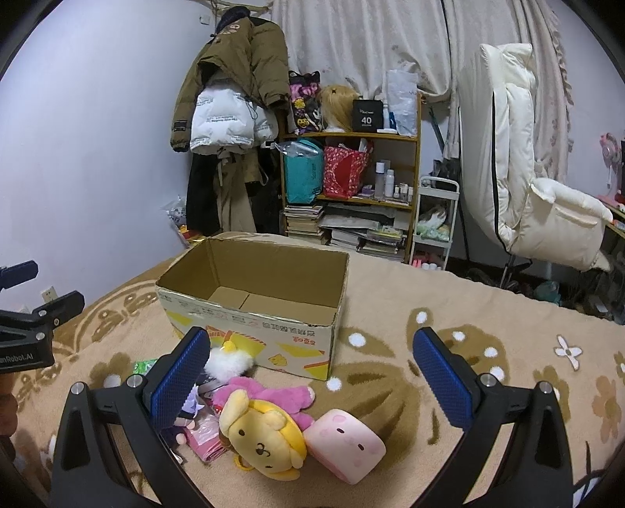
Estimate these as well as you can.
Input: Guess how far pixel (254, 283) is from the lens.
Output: ~415 millimetres.
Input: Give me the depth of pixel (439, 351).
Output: ~80 millimetres.
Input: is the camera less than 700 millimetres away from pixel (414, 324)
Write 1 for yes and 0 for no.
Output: 1
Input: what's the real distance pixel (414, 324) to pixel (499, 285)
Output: ~956 millimetres.
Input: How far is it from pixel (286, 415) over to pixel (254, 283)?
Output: ~264 millimetres.
